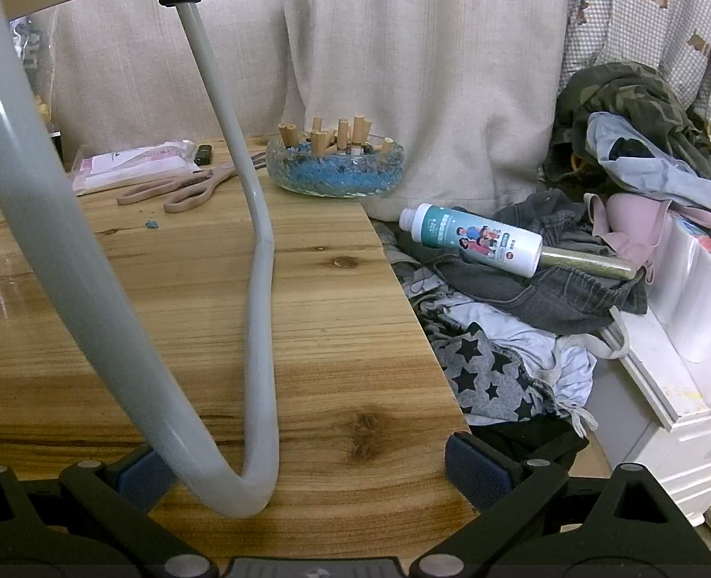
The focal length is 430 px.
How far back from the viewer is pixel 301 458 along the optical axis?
0.511ft

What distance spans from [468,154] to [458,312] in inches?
11.63

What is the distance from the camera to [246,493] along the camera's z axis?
0.317 ft

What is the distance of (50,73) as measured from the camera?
0.470 metres

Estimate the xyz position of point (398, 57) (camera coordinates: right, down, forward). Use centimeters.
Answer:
(6.4, -31.3, 52.5)

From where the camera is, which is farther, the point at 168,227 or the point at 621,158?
the point at 621,158

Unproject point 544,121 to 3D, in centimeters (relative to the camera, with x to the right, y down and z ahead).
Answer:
(30.1, -27.0, 60.4)

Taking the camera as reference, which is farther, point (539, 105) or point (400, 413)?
point (539, 105)

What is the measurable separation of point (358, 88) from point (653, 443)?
0.574m

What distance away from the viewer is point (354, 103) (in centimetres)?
56.6

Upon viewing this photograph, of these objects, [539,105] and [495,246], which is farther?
[539,105]

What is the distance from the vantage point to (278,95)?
60.1 cm

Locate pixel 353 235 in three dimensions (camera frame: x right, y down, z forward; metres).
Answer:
(-0.001, -0.041, 0.329)

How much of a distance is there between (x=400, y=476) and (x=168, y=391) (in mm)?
108

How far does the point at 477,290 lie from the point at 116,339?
1.340ft

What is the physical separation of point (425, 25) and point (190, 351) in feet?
1.739

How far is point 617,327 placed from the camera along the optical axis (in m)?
0.429

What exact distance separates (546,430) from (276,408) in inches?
11.87

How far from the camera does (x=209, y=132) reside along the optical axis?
0.606m

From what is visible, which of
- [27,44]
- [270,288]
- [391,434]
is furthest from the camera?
[27,44]

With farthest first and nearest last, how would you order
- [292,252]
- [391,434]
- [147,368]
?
[292,252]
[391,434]
[147,368]

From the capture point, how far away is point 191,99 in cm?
57.2

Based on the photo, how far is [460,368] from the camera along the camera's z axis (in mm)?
372
